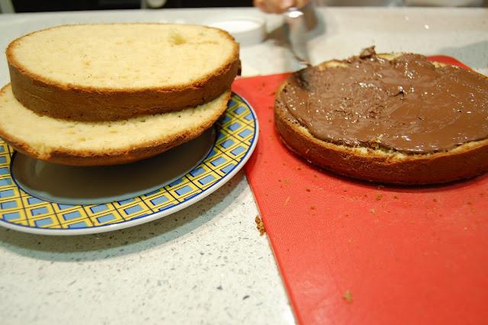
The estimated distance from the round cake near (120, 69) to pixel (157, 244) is 16.7 cm.
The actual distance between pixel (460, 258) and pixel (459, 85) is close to 20.0 cm.
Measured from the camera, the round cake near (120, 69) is 48.9 cm away.
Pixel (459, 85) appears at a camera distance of 53.8 cm.
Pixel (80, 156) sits 44.0 cm from the camera.
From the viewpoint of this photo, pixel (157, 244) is 44.2 cm away.
